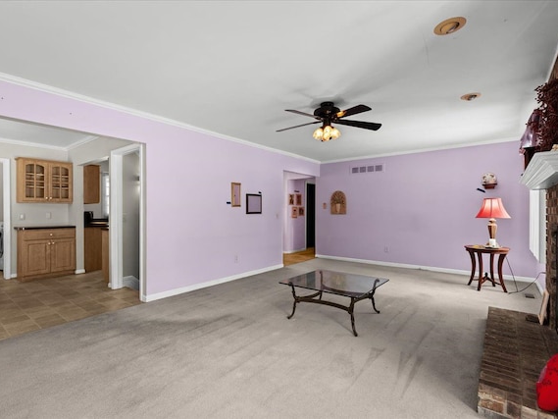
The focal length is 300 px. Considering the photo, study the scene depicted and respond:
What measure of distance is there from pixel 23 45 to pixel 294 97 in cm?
238

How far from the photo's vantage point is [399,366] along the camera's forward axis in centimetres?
231

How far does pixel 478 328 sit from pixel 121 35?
4129mm

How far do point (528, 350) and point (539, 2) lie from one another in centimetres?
235

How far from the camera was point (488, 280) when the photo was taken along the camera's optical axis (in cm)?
469

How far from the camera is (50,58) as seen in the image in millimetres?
2396

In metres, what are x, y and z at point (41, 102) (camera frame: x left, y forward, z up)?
(2.38, 2.91, 1.07)

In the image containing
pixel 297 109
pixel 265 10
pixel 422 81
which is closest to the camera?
pixel 265 10

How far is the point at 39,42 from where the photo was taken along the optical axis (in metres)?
2.18

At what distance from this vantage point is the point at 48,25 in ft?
6.49

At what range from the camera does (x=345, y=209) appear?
7082 millimetres

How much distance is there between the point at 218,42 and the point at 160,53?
1.69 feet

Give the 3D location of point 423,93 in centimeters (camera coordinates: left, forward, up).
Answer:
(-153, 317, 123)

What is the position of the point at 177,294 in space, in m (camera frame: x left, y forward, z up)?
(1.44, 4.17, -1.21)

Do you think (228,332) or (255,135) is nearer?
(228,332)

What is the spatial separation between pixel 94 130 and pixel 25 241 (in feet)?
9.91

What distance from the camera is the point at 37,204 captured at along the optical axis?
5.44 meters

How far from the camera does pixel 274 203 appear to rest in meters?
6.08

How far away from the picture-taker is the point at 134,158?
16.2 feet

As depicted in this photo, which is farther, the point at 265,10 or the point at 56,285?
the point at 56,285

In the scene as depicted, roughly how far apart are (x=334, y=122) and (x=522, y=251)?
422 centimetres

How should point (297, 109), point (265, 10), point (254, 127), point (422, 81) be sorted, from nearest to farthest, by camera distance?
point (265, 10) → point (422, 81) → point (297, 109) → point (254, 127)
